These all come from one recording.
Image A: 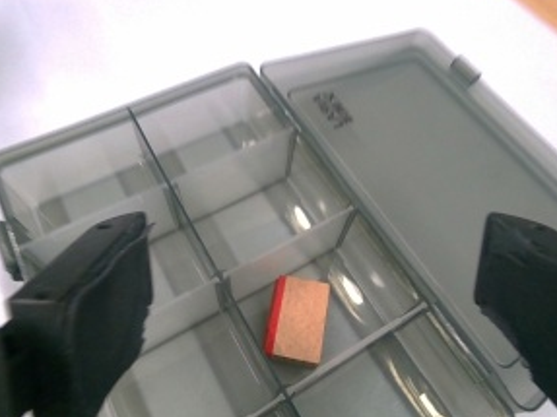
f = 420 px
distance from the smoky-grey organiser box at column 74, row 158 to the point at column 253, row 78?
9.6 cm
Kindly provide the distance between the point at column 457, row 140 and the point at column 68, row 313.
24.0 cm
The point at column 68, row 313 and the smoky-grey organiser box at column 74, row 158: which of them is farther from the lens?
the smoky-grey organiser box at column 74, row 158
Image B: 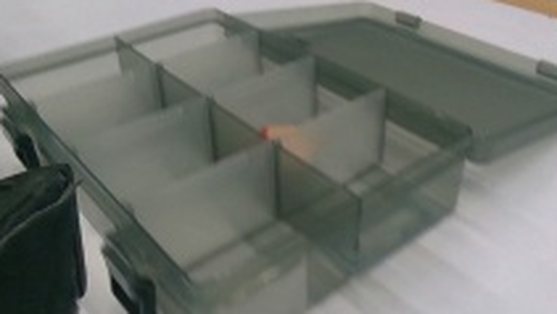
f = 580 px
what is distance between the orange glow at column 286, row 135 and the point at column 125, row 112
10.0 cm
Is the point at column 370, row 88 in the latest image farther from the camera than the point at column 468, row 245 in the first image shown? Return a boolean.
true
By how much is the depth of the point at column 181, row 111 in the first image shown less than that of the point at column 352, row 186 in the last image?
5.1 cm
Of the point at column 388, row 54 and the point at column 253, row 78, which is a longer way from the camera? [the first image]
the point at column 388, row 54
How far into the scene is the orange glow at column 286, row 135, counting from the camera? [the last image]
22.9 cm
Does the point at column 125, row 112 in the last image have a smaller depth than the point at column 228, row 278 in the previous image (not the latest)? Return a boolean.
false
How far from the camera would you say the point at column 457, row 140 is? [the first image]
25.0 cm
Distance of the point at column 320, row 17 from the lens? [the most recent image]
40.9 cm
